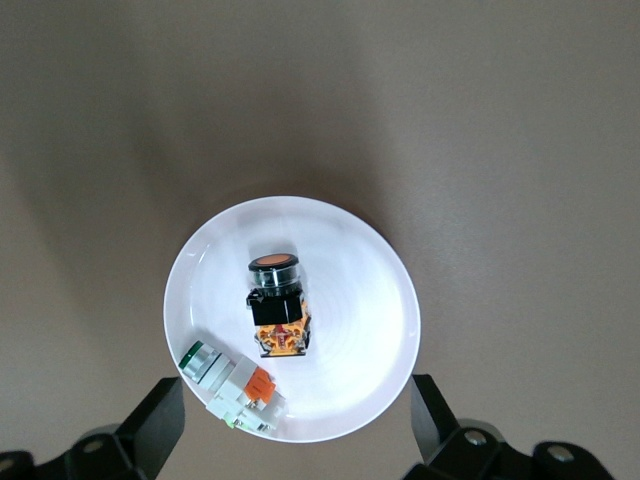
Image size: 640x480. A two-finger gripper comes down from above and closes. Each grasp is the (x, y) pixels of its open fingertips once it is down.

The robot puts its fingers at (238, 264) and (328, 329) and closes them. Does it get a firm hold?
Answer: Yes

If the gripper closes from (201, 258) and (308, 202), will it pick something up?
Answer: No

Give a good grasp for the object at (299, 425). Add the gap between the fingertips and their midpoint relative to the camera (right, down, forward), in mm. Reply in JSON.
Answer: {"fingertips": [[236, 290], [329, 336]], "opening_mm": 76, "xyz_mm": [-29, 53, 284]}

